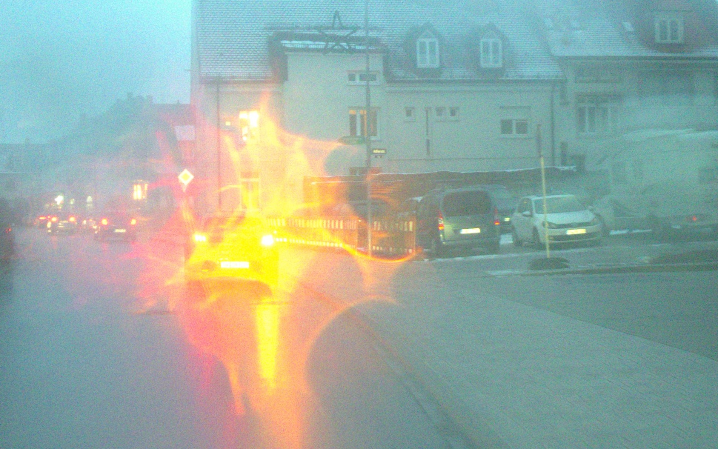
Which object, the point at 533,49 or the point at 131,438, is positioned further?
the point at 533,49

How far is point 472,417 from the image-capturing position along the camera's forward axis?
928 centimetres

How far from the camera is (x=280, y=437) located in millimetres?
8647

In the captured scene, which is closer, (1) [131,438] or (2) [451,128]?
(1) [131,438]

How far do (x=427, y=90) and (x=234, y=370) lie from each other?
34.9m

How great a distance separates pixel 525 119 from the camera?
57.5m

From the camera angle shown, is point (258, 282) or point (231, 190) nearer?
point (258, 282)

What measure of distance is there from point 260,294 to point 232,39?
3509 centimetres

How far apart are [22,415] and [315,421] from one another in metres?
2.17

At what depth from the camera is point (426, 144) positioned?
56.7 m

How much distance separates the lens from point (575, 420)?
895cm

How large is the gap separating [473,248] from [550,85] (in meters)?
25.0

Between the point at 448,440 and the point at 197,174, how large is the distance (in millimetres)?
57240

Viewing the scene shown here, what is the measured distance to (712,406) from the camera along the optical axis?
364 inches

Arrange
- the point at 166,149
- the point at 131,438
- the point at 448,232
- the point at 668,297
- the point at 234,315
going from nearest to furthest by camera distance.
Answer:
the point at 131,438 → the point at 668,297 → the point at 234,315 → the point at 448,232 → the point at 166,149

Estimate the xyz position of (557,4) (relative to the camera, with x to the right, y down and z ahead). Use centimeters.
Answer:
(949, -1049, 6195)

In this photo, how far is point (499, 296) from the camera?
65.4ft

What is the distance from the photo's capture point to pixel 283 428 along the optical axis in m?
8.94

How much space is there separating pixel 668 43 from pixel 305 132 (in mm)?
18310

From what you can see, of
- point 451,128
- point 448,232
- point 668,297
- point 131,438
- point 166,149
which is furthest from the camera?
point 166,149

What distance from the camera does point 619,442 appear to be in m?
8.13

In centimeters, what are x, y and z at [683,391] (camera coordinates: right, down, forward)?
(249, 128, 992)

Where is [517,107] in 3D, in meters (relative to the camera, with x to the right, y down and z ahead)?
(7.02, -5.18, 57.45)
